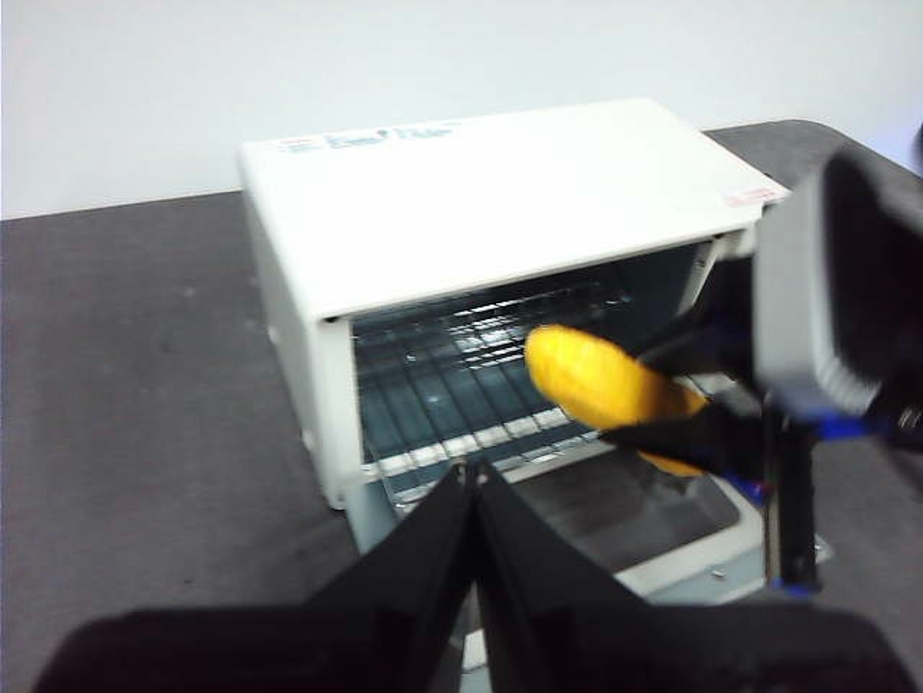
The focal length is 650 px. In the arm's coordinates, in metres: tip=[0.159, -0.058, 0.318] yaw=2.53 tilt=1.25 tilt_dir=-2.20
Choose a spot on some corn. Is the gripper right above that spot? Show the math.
Corn: at (600, 387)
Going straight down, the gripper lands: below the picture
Error right in the picture ≈ 0.068 m
Error up in the picture ≈ 0.158 m
Picture right, in the arm's axes = (cos(yaw), sin(yaw)) = (cos(2.53), sin(2.53)) = (-0.819, 0.574)
Picture up, in the arm's axes = (-sin(yaw), cos(yaw)) = (-0.574, -0.819)
Move = error right × picture right + error up × picture up = 0.068 × (-0.819, 0.574) + 0.158 × (-0.574, -0.819) = (-0.146, -0.090) m
Target = tip + move = (0.159, -0.058) + (-0.146, -0.090) = (0.013, -0.148) m
Distance to move = √((-0.146)² + (-0.090)²) = 0.172 m
Lined up (within 0.02 m)? 0.172 ≥ 0.02, so no
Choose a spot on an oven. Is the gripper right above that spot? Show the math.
Oven: at (491, 201)
Going straight down, the gripper lands: below the picture
Error right in the picture ≈ 0.016 m
Error up in the picture ≈ 0.315 m
Picture right, in the arm's axes = (cos(yaw), sin(yaw)) = (cos(2.53), sin(2.53)) = (-0.819, 0.574)
Picture up, in the arm's axes = (-sin(yaw), cos(yaw)) = (-0.574, -0.819)
Move = error right × picture right + error up × picture up = 0.016 × (-0.819, 0.574) + 0.315 × (-0.574, -0.819) = (-0.194, -0.249) m
Target = tip + move = (0.159, -0.058) + (-0.194, -0.249) = (-0.035, -0.307) m
Distance to move = √((-0.194)² + (-0.249)²) = 0.316 m
Lined up (within 0.02 m)? 0.316 ≥ 0.02, so no
